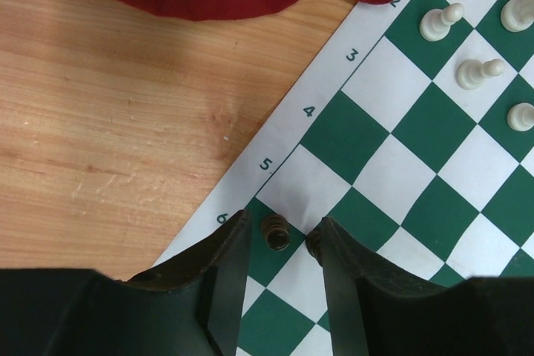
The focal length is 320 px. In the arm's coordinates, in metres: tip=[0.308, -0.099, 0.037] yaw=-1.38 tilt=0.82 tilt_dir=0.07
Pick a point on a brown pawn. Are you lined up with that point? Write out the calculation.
Brown pawn: at (274, 225)
Spot straight below the gripper: (279, 212)
Error right in the picture ~ -0.003 m
Error up in the picture ~ -0.005 m
Picture right, in the arm's axes = (cos(yaw), sin(yaw)) = (cos(-1.38), sin(-1.38)) = (0.190, -0.982)
Picture up, in the arm's axes = (-sin(yaw), cos(yaw)) = (0.982, 0.190)
Move = error right * picture right + error up * picture up = -0.003 * (0.190, -0.982) + (-0.005) * (0.982, 0.190) = (-0.005, 0.002) m
Target = tip + move = (0.308, -0.099) + (-0.005, 0.002) = (0.303, -0.097) m
Length of the move = sqrt((-0.005)**2 + 0.002**2) = 0.005 m
Lined up (within 0.02 m)? 0.005 < 0.02, so yes
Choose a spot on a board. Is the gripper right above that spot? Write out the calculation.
Board: at (386, 150)
Spot straight below the gripper: (279, 212)
Error right in the picture ~ 0.059 m
Error up in the picture ~ 0.035 m
Picture right, in the arm's axes = (cos(yaw), sin(yaw)) = (cos(-1.38), sin(-1.38)) = (0.190, -0.982)
Picture up, in the arm's axes = (-sin(yaw), cos(yaw)) = (0.982, 0.190)
Move = error right * picture right + error up * picture up = 0.059 * (0.190, -0.982) + 0.035 * (0.982, 0.190) = (0.046, -0.051) m
Target = tip + move = (0.308, -0.099) + (0.046, -0.051) = (0.354, -0.150) m
Length of the move = sqrt(0.046**2 + (-0.051)**2) = 0.069 m
Lined up (within 0.02 m)? 0.069 >= 0.02, so no
